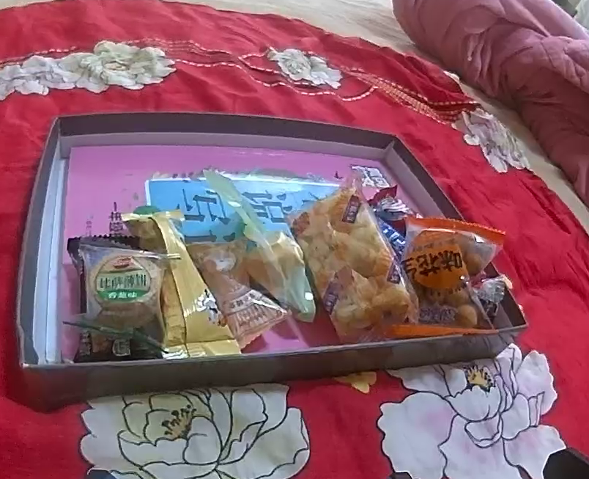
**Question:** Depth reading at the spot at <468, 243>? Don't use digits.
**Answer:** Twenty-six centimetres

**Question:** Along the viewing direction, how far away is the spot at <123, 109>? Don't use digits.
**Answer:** Thirty-eight centimetres

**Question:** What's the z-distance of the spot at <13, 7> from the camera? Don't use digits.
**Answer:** Fifty-one centimetres

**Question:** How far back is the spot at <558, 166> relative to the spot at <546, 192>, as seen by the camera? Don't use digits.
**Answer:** Fourteen centimetres

